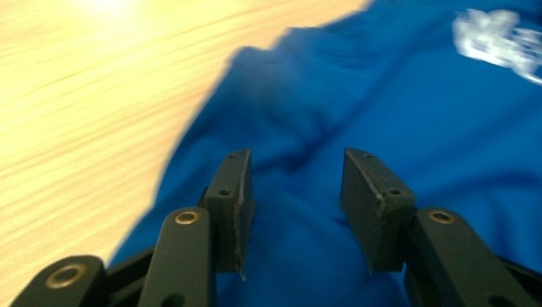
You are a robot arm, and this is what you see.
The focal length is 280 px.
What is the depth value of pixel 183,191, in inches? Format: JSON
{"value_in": 4.5}
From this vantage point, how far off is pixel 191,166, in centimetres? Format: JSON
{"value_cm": 12.8}
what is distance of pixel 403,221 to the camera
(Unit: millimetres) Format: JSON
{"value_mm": 72}
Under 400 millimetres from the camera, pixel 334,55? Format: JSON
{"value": true}
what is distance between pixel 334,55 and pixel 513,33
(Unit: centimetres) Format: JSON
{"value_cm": 15.4}
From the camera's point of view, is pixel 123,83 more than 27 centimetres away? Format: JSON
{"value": false}
